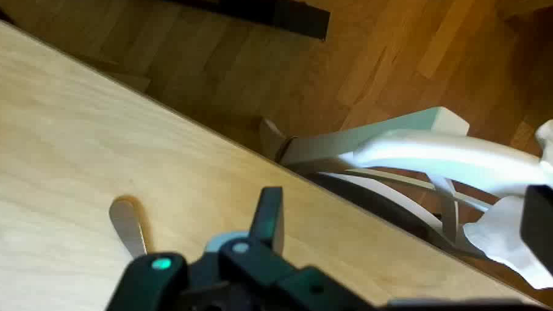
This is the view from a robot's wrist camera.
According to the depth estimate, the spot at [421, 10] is 1.27 m from the camera.
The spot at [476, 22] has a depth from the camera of 1.30 m.
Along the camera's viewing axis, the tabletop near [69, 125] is 0.44 m out.
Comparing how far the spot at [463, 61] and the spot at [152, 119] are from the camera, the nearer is the spot at [152, 119].
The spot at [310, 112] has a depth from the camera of 1.27 m.
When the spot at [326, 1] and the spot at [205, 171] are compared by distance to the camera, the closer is the spot at [205, 171].
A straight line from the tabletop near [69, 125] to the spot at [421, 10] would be 1.11 m long.
